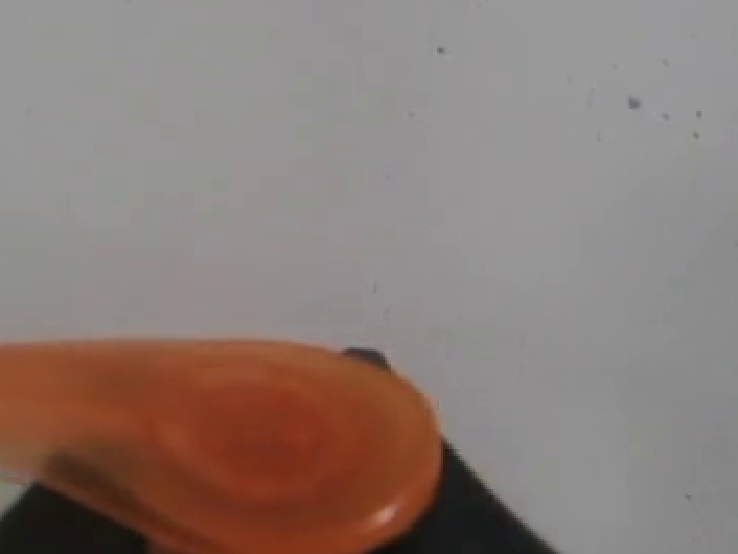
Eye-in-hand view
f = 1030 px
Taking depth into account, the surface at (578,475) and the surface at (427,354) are 78 mm apart.
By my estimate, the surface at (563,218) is 399 mm from the camera.
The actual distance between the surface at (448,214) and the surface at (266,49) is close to 97 mm.
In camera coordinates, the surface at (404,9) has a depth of 376 mm.
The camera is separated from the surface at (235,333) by 474 mm.
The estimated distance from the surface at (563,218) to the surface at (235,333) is 161 mm.
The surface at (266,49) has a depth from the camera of 400 mm.
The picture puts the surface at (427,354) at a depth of 448 mm.
